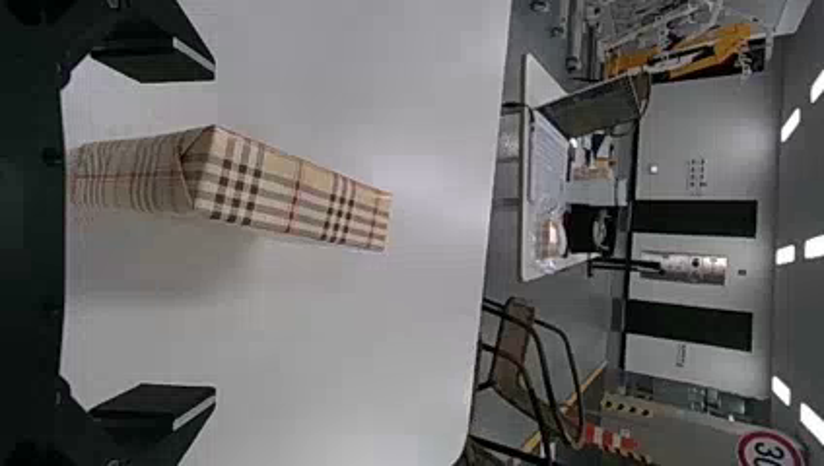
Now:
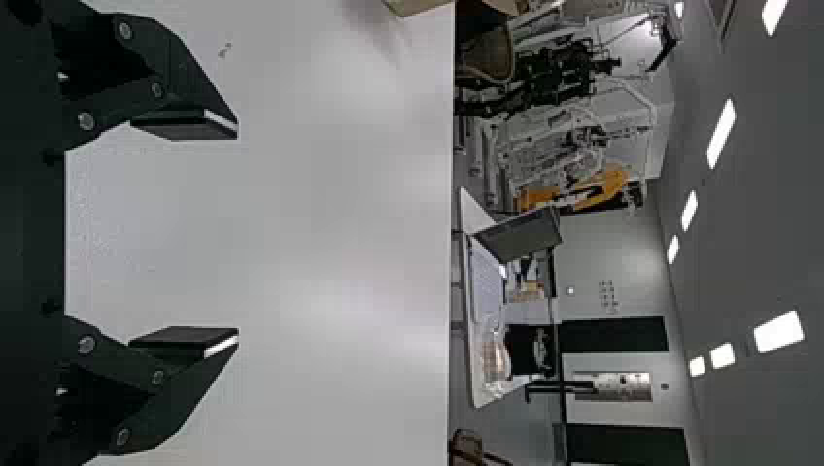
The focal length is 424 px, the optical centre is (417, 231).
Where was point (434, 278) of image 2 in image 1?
[476, 158]
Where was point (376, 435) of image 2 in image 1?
[401, 304]
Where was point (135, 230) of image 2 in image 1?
[136, 119]
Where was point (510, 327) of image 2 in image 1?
[570, 206]
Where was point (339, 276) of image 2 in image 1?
[361, 158]
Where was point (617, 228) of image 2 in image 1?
[722, 98]
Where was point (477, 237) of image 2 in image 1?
[541, 111]
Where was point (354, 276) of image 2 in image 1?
[379, 158]
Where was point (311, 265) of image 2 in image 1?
[330, 147]
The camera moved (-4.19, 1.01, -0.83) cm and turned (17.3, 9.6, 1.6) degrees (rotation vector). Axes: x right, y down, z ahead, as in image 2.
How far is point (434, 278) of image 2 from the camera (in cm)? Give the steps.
Same point in image 1: (476, 158)
Lens distortion: small
Without the rotation = (476, 158) rotated by (-17.3, -9.6, -1.6) degrees = (404, 287)
Disparity in x = 404 - 434 = -30 px
Pixels from centre = 404 - 417 = -13 px
Depth = (focal length · move right - pixels from centre · move ahead) / disparity = (424 · (-4.19) - (-13) · (-0.83)) / (-30) = (-1776.56 - 10.79) / (-30) = -1787.35 / (-30) = 59.6 cm
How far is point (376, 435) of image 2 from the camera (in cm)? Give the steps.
Same point in image 1: (401, 304)
Lens distortion: small
Without the rotation = (401, 304) rotated by (-17.3, -9.6, -1.6) degrees = (327, 453)
Disparity in x = 327 - 376 = -49 px
Pixels from centre = 327 - 417 = -90 px
Depth = (focal length · move right - pixels from centre · move ahead) / disparity = (424 · (-4.19) - (-90) · (-0.83)) / (-49) = (-1776.56 - 74.7) / (-49) = -1851.26 / (-49) = 37.8 cm
